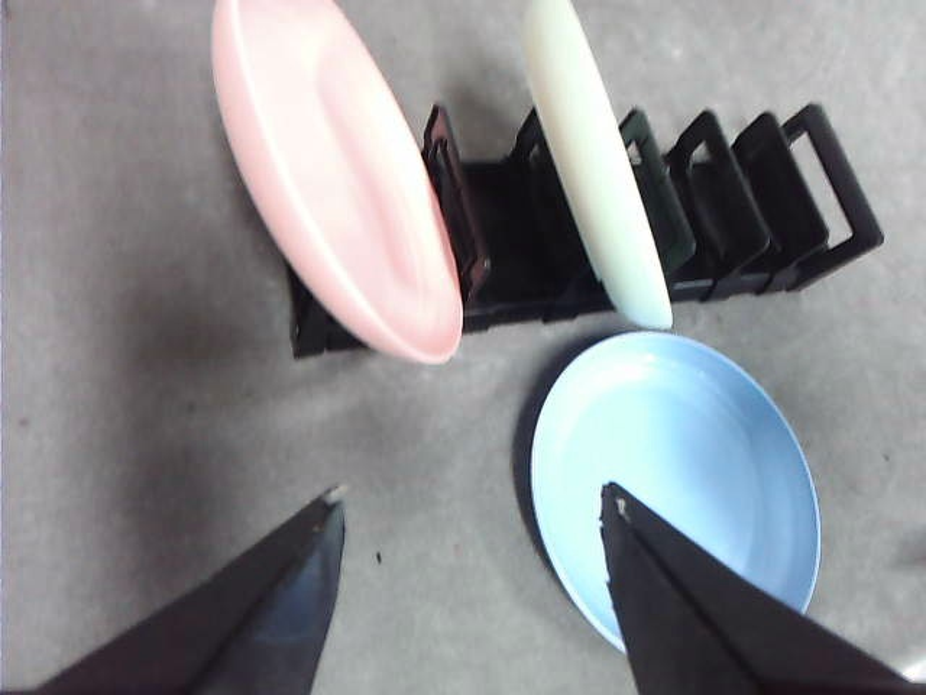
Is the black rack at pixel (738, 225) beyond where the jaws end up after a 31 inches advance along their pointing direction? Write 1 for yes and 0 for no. 0
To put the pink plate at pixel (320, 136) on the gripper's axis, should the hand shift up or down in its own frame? up
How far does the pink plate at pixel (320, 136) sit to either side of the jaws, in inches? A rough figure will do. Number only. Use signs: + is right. -3
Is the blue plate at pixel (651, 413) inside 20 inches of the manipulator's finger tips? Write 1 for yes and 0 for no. 1
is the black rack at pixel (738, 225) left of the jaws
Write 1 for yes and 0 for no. 0
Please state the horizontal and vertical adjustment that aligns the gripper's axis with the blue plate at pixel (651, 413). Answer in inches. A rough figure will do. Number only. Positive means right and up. (5, -5)
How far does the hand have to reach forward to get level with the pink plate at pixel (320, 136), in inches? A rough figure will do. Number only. 9
